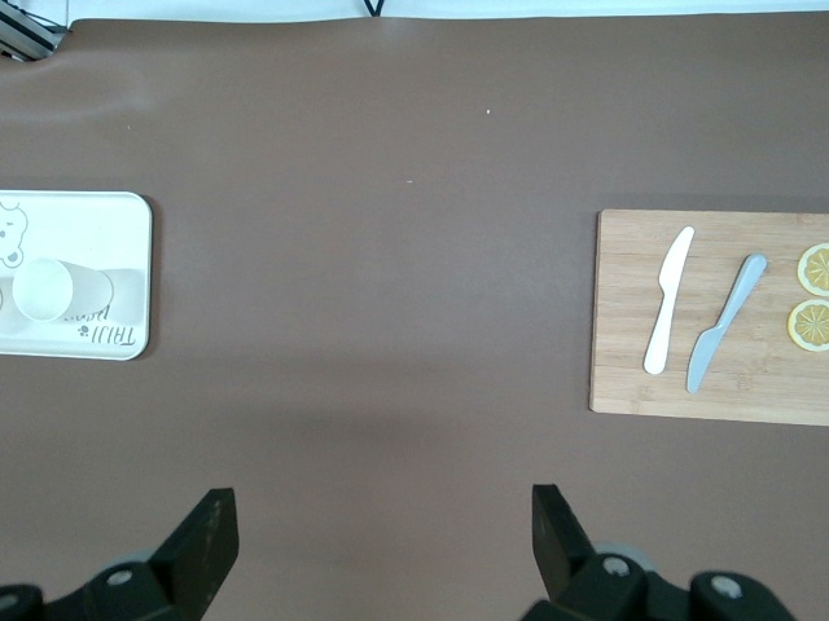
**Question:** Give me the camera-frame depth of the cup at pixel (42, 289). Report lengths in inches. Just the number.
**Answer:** 23.2

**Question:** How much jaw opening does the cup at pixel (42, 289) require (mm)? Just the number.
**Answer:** 69

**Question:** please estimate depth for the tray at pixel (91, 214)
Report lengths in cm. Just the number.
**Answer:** 66.2

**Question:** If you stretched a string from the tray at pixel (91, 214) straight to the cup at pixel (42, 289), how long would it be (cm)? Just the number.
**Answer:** 12.8

